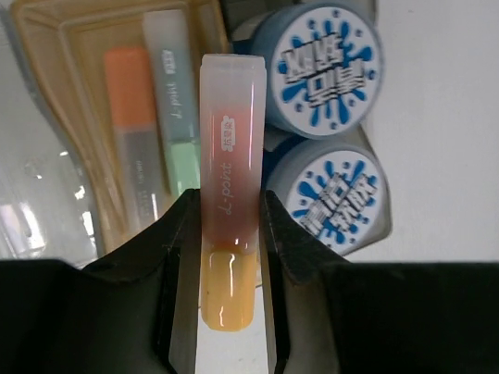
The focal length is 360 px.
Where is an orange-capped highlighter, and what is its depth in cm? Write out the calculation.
Position in the image: (132, 109)
Endpoints: (117, 142), (157, 136)
Apparent size = sqrt((157 - 117)^2 + (142 - 136)^2) = 40 px
True size: about 2.3 cm
Distance = focal length * true size / apparent size = 360 * 2.3 / 40 = 20.7 cm
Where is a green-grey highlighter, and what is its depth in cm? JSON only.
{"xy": [166, 31], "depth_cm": 19.8}
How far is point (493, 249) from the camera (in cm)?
34.7
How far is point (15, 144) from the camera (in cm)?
20.6
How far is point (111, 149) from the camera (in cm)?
21.8
